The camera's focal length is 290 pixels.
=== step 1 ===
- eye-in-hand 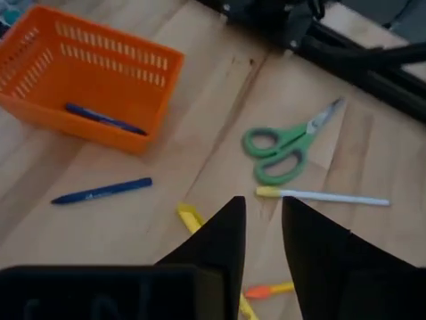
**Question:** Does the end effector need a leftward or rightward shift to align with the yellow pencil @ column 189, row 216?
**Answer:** Easy: left.

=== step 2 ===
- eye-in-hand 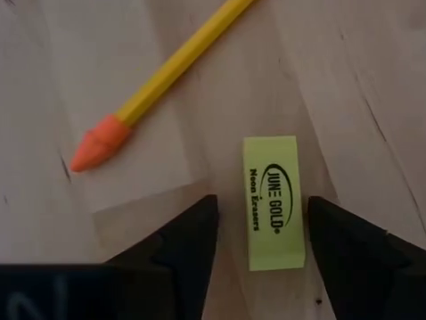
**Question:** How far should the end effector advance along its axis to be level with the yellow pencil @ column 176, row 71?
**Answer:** Around 14 millimetres forward.

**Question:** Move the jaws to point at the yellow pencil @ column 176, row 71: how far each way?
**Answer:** 34 millimetres to the left and 50 millimetres up, then it's aligned.

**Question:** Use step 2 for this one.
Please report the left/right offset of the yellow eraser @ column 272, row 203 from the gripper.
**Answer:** Probably 1 millimetre to the right.

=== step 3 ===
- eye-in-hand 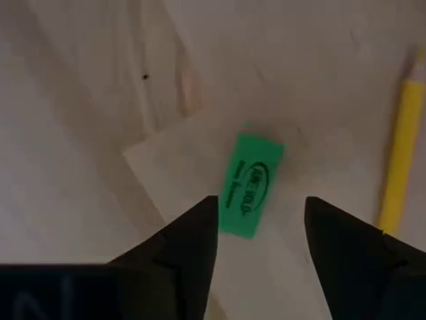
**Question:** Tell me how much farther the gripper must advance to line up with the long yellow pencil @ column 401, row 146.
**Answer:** About 21 millimetres.

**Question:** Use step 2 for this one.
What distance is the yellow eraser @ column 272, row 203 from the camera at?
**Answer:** It's roughly 101 millimetres from the lens.

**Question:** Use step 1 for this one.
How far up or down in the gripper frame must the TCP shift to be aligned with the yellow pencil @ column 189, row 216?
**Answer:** Roughly 89 millimetres down.

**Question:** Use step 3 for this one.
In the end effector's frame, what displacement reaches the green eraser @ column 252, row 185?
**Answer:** Head 5 millimetres to the left, 3 millimetres up and 17 millimetres forward.

